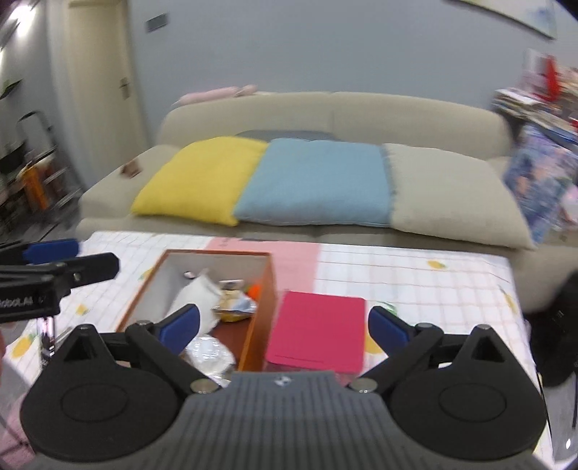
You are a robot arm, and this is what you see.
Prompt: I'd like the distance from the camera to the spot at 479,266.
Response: That's 511 millimetres.

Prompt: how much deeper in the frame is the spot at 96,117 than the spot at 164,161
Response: Just about 702 millimetres.

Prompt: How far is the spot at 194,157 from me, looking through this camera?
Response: About 856 millimetres.

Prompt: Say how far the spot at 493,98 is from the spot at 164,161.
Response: The distance is about 1722 millimetres.

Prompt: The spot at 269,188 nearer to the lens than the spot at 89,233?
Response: Yes.

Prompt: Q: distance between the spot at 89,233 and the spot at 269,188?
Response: Roughly 736 millimetres in a straight line.

